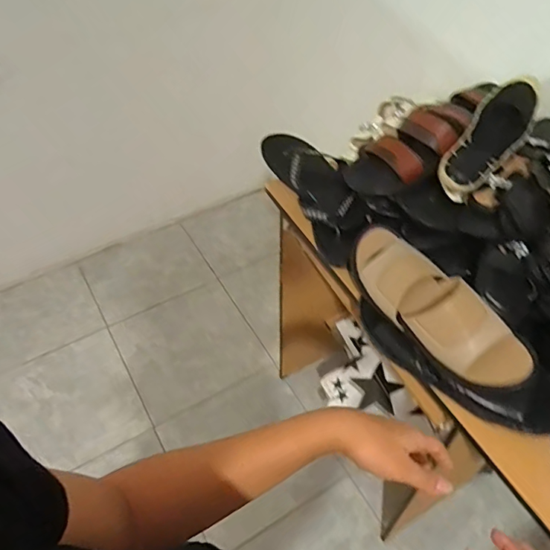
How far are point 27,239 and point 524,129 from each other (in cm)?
158.9

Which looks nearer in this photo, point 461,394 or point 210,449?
point 210,449

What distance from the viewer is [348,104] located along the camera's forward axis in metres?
2.009

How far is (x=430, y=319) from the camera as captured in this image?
2.158ft

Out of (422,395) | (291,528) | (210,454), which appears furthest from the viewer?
(291,528)

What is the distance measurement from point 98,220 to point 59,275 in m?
0.263

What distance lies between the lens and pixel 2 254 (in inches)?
69.00

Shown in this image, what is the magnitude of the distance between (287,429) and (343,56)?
1.766m

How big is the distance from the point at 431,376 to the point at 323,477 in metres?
0.786

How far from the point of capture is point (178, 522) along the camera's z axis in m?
0.391

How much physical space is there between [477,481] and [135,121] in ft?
4.837

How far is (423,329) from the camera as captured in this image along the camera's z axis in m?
0.660

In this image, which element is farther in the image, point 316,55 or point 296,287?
point 316,55

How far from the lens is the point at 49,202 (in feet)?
5.531

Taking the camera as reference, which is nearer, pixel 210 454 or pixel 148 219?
pixel 210 454

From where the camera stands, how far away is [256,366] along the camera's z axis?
61.44 inches

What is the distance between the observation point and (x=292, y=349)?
4.915ft

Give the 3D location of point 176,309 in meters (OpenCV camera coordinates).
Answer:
(-0.347, 0.124, 1.746)

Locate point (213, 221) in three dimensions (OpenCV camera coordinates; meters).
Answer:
(-0.253, -0.219, 2.047)

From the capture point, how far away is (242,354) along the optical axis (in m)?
1.590

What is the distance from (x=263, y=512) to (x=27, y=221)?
1.209 meters

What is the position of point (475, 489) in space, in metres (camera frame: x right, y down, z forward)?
(0.535, 0.572, 1.266)

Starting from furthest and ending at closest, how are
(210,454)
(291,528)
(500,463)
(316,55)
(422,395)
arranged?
(316,55)
(291,528)
(422,395)
(500,463)
(210,454)
